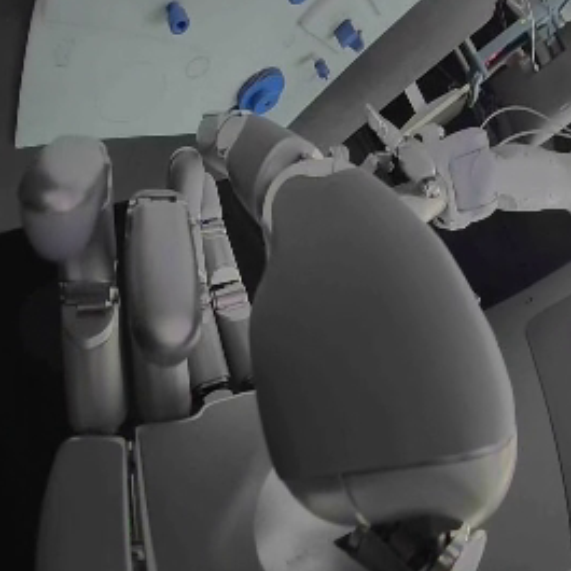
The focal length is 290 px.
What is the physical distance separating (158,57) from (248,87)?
11.9 centimetres

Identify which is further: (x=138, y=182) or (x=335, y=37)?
(x=138, y=182)

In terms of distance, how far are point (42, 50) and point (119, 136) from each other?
0.116m

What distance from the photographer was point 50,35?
10.6 cm

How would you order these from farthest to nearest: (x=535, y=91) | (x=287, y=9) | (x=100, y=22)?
(x=535, y=91)
(x=287, y=9)
(x=100, y=22)

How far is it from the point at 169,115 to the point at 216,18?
0.344 ft

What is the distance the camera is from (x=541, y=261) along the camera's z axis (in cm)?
223.9

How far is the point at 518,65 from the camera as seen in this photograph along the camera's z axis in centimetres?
100.4

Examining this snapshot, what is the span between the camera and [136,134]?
24.0cm

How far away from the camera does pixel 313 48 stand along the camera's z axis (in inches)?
10.97

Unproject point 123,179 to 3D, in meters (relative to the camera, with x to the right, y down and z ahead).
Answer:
(-0.195, -0.095, 0.305)

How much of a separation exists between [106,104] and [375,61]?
1.367 feet

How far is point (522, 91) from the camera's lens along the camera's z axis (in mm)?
1004

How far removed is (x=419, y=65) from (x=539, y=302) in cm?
279.7

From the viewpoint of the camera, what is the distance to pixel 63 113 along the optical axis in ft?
0.526

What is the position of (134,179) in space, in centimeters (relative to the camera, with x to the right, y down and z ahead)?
(-18.8, -9.9, 31.9)

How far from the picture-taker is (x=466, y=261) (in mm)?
2580

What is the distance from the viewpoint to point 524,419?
5.356 ft

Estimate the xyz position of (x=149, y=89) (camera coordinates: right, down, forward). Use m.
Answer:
(-0.114, -0.126, 0.199)

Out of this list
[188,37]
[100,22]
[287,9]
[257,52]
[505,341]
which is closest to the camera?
[100,22]

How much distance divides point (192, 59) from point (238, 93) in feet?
0.301

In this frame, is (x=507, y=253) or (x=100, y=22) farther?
(x=507, y=253)
